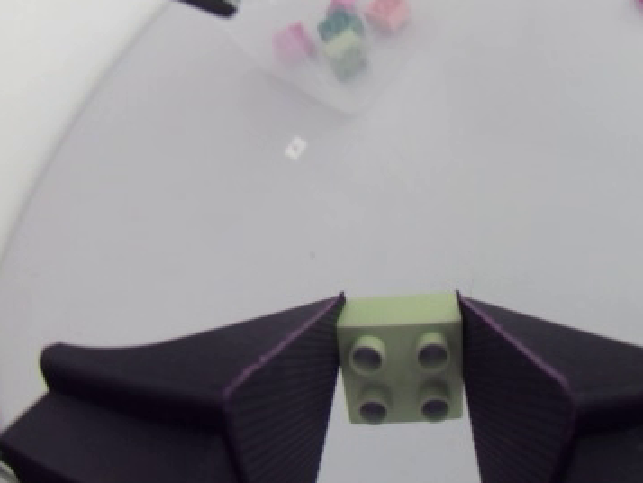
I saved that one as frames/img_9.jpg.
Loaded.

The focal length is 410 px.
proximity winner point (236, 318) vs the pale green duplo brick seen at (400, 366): The pale green duplo brick seen at (400, 366)
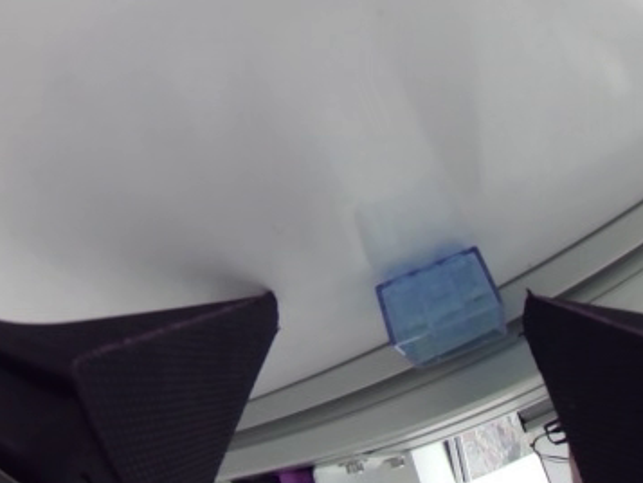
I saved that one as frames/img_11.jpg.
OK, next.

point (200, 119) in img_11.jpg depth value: 7.0 centimetres
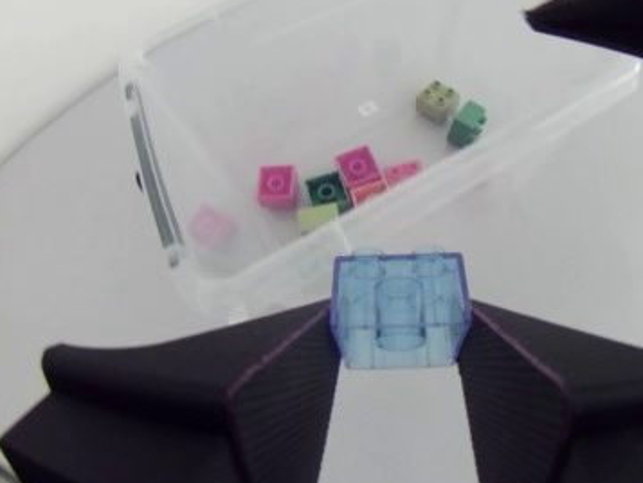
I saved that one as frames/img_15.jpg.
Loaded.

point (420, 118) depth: 37.7 centimetres
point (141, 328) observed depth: 34.4 centimetres
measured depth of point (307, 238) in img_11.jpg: 10.1 centimetres
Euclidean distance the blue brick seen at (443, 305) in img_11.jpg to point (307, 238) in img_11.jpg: 4.2 centimetres
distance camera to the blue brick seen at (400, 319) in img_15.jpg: 9.5 centimetres
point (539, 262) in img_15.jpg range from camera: 31.1 centimetres
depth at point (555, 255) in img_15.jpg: 31.1 centimetres
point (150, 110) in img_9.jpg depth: 44.2 centimetres
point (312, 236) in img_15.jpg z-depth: 15.7 centimetres
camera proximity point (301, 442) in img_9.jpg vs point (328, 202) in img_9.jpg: Point (301, 442) in img_9.jpg
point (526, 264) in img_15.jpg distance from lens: 31.2 centimetres
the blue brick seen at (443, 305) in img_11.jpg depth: 10.7 centimetres
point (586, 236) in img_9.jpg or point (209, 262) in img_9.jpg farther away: Point (209, 262) in img_9.jpg
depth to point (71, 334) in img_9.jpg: 39.8 centimetres
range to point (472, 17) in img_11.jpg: 5.9 centimetres
